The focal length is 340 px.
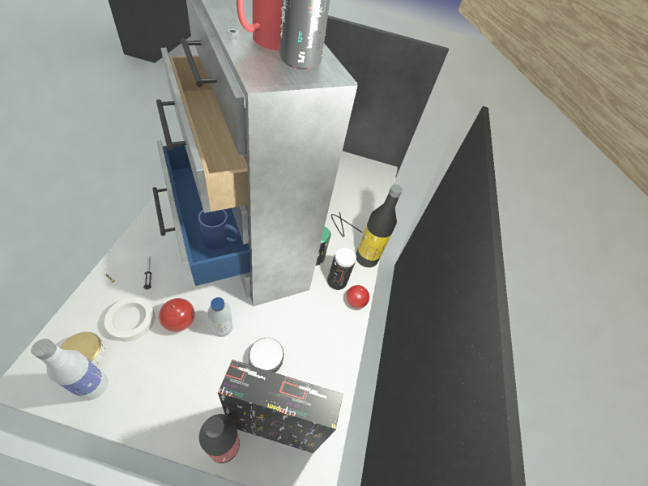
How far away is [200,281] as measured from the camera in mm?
791

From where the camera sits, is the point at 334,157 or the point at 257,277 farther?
the point at 257,277

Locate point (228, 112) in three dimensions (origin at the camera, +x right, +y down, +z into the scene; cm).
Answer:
(-15.6, -21.2, 55.9)

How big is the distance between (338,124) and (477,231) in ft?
1.698

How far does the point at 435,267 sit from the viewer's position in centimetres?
114.7

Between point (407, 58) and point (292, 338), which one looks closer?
point (292, 338)

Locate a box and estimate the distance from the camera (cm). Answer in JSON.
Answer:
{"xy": [279, 407], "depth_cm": 53.6}

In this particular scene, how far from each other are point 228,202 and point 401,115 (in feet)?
2.776

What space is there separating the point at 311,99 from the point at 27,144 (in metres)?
2.361

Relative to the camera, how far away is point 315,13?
1.504 feet

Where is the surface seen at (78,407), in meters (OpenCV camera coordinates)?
(-0.523, 0.351, 0.733)

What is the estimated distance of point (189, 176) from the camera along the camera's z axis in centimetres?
100.4

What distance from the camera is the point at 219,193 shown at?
0.606 metres

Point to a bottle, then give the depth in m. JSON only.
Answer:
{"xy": [219, 317], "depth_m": 0.796}

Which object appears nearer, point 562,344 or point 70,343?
point 70,343

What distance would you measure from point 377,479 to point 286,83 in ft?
3.806

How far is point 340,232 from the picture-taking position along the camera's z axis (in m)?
1.140

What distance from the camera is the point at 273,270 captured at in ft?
2.718

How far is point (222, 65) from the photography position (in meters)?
0.527

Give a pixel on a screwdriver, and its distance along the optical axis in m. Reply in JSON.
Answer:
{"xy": [147, 276], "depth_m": 0.920}
